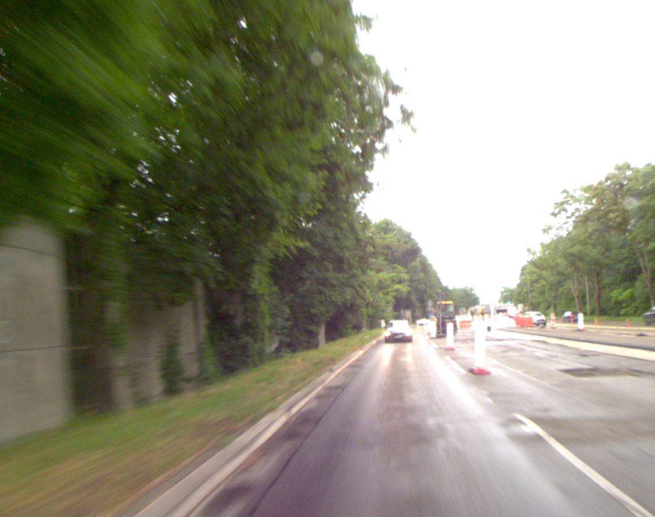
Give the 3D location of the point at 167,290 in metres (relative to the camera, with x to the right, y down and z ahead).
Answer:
(-3.43, 0.79, 11.96)

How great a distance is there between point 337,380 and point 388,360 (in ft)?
18.1

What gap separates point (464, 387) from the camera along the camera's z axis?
36.3 ft

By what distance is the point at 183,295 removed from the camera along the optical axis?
1238cm

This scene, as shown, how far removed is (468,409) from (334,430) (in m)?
2.52

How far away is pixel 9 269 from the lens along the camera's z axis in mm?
8070

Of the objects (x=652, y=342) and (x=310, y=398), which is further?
(x=652, y=342)

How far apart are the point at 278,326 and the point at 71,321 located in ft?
50.4

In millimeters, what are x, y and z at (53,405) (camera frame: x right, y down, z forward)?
(-4330, 2425, 8683)

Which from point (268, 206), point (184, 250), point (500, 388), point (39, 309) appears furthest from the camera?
point (268, 206)

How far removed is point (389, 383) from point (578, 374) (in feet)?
17.0

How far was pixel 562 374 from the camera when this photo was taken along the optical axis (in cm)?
1279

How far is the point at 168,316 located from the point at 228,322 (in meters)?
4.69

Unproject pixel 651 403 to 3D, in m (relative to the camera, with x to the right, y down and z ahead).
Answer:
(5.61, 2.48, 7.91)

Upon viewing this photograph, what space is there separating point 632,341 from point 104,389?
20.3 m

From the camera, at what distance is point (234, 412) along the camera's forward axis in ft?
27.6

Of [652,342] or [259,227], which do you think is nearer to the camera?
[259,227]

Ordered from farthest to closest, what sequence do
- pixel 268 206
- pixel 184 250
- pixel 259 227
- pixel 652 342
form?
pixel 652 342, pixel 259 227, pixel 268 206, pixel 184 250

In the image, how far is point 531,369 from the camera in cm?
1369

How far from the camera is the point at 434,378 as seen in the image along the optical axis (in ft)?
41.9

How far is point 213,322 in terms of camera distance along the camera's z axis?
18580 mm

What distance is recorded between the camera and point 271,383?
524 inches

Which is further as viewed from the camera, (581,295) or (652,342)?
(581,295)
